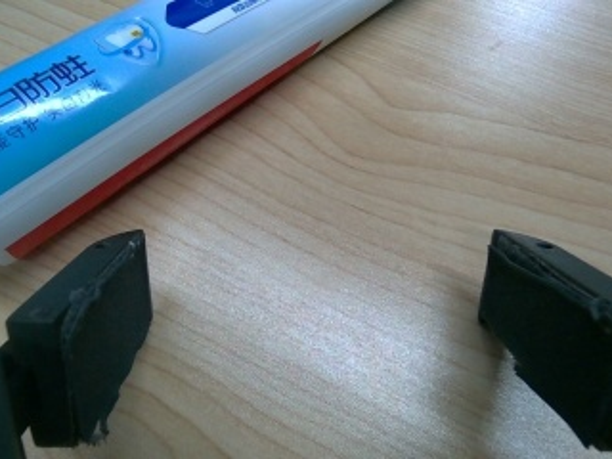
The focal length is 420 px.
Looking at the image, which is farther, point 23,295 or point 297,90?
point 297,90

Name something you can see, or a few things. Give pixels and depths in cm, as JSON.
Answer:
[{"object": "toothpaste tube", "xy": [111, 94], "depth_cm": 9.6}]

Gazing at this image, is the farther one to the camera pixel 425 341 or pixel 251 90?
pixel 251 90

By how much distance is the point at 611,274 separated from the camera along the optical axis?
114 millimetres

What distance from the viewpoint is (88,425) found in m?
0.06

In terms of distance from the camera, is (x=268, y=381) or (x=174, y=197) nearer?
(x=268, y=381)

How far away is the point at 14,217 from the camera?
8.5cm

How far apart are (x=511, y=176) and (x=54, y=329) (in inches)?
4.84

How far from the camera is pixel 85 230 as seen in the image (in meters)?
0.11

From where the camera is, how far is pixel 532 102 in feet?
0.46

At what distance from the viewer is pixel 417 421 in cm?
9.5

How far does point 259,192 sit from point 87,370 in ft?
0.23

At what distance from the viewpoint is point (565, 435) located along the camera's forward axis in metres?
0.10

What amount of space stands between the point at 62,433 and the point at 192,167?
0.08 meters

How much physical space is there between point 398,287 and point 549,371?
0.138 feet

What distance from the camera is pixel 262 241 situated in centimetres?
11.3

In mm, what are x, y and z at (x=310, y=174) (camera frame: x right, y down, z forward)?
(1, -16, 124)

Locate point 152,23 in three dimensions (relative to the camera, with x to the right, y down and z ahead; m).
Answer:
(-0.040, -0.053, 0.104)
